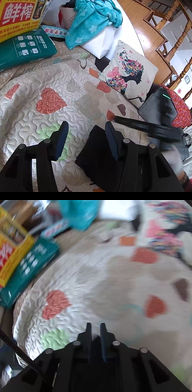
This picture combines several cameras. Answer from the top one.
From where the picture was taken, the heart quilt at (52, 94) is about 25.4 cm away.
From where the picture was taken, the spot at (145, 104) is about 56.6 cm away.
From where the picture was taken, the spot at (74, 47) is about 49.3 cm away.
From where the picture was taken, the spot at (36, 135) is about 15.6 cm away.
From where the picture was taken, the spot at (150, 46) is about 58.8 cm away.
From where the picture was taken, the spot at (21, 41) is about 17.2 cm away.
A straight line from the heart quilt at (52, 94) to the spot at (145, 104) would be 58.0 cm long.
The estimated depth of the spot at (145, 87) from the camera is 54.7 cm.
